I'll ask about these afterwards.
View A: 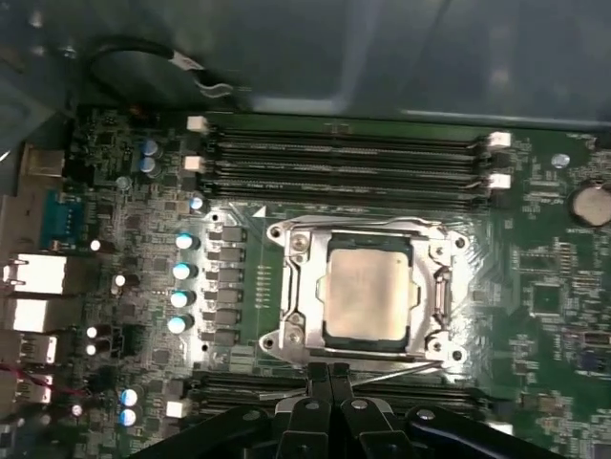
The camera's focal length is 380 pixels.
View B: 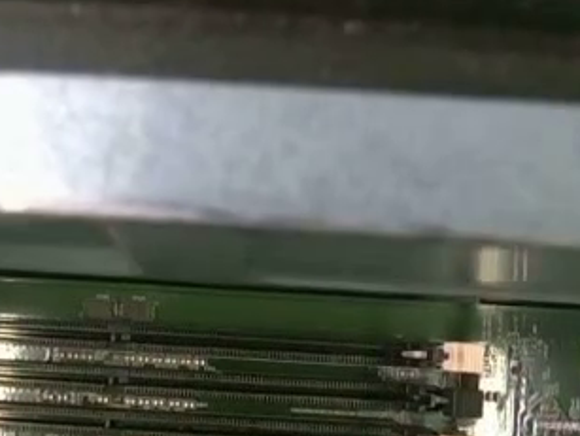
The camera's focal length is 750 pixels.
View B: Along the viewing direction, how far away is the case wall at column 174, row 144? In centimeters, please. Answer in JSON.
{"result_cm": 3.4}
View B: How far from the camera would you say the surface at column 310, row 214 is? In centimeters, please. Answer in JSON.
{"result_cm": 3.5}
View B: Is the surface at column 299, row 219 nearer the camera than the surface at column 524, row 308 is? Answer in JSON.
{"result": true}
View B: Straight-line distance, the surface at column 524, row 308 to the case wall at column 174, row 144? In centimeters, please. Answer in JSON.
{"result_cm": 17.0}
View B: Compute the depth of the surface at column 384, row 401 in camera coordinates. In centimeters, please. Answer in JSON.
{"result_cm": 17.9}
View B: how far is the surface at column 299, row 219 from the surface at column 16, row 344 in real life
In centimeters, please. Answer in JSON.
{"result_cm": 15.5}
